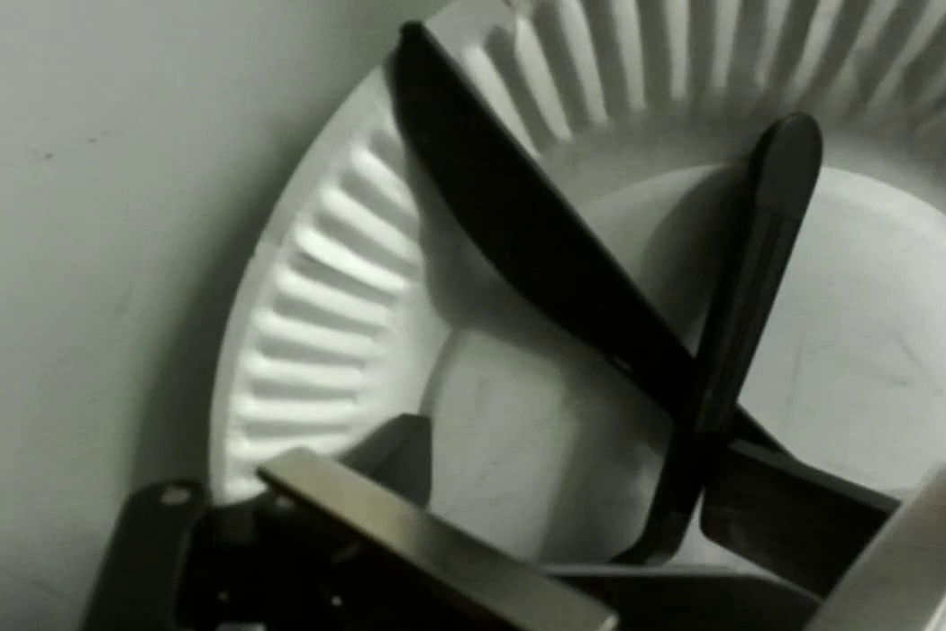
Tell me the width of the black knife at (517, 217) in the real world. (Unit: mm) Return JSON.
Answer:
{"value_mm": 20}
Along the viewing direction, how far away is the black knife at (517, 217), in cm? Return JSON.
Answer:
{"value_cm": 13.2}
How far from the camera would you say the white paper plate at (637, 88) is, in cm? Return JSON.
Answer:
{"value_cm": 12.7}
